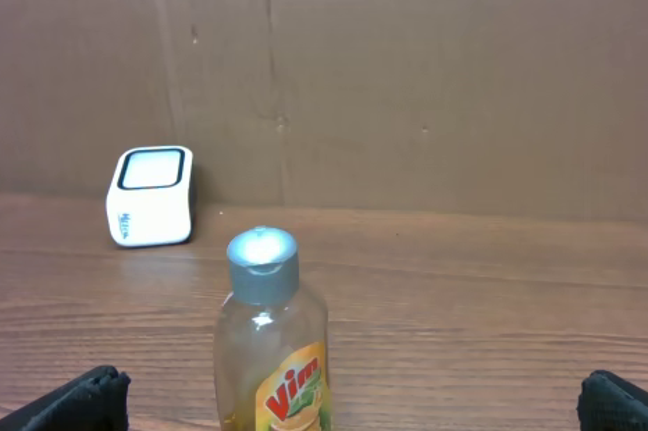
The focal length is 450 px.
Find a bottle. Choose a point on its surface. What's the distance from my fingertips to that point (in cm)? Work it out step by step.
Where the fingertips would meet: at (363, 391), depth: about 9.5 cm
Bottle: at (271, 334), depth: about 20.4 cm
Forward = object depth - fingertip depth = 20.4 - 9.5 = 10.9 cm
Right of the fingertips: about -4.2 cm
Down from the fingertips: about 1.4 cm
Total distance = sqrt(forward^2 + right^2 + down^2) = sqrt(10.9^2 + (-4.2)^2 + 1.4^2) = 11.8 cm
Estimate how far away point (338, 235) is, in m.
0.561
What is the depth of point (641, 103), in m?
0.543
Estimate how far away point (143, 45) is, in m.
0.572
